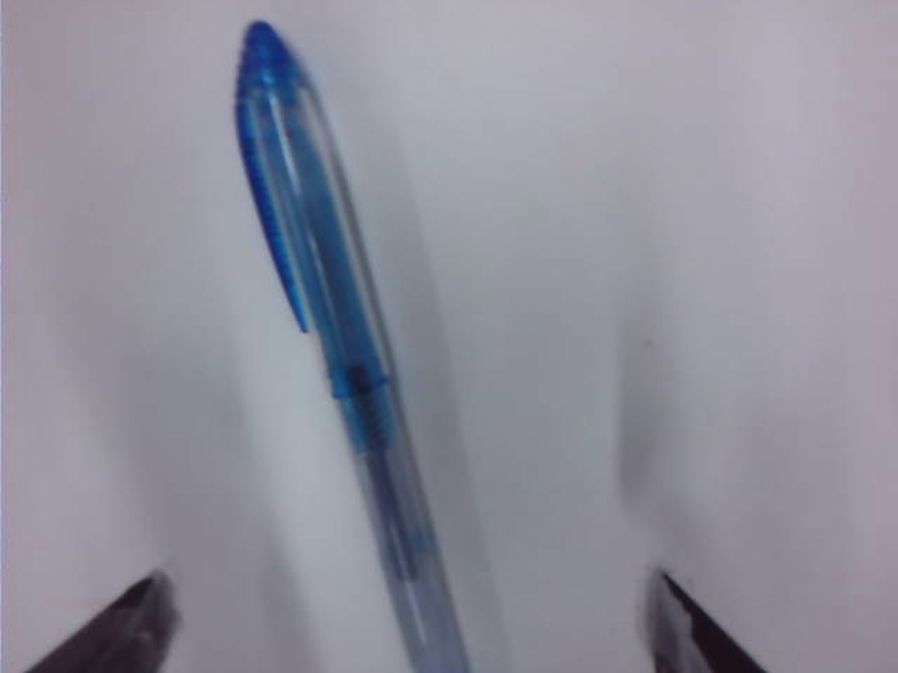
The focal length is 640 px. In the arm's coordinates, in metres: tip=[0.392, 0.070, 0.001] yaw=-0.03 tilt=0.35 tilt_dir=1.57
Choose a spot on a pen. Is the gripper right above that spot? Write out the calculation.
Pen: pixel (330, 352)
Where the gripper would land: (420, 469)
Error right in the picture ≈ -0.019 m
Error up in the picture ≈ 0.025 m
Picture right, in the arm's axes = (cos(yaw), sin(yaw)) = (cos(-0.03), sin(-0.03)) = (1.000, -0.030)
Picture up, in the arm's axes = (-sin(yaw), cos(yaw)) = (0.030, 1.000)
Move = error right * picture right + error up * picture up = -0.019 * (1.000, -0.030) + 0.025 * (0.030, 1.000) = (-0.018, 0.026) m
Goal = tip + move = (0.392, 0.070) + (-0.018, 0.026) = (0.374, 0.096) m
Distance to move = sqrt((-0.018)^2 + 0.026^2) = 0.032 m
Lined up (within 0.02 m)? 0.032 >= 0.02, so no
